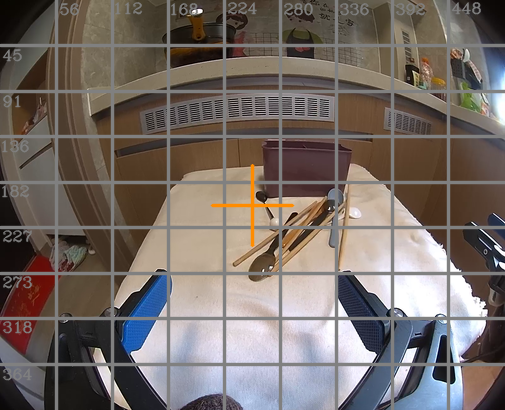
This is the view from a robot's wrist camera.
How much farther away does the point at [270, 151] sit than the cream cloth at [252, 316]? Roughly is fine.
Approx. 159 millimeters

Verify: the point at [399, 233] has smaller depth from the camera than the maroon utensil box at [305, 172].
Yes

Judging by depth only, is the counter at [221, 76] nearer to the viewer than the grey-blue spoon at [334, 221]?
No

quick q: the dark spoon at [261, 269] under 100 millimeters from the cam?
No

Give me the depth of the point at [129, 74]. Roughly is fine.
Approx. 579 millimeters

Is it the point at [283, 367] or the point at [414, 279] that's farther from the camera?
The point at [414, 279]

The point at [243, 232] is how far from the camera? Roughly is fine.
Approx. 318 millimeters

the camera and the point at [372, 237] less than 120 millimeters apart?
No

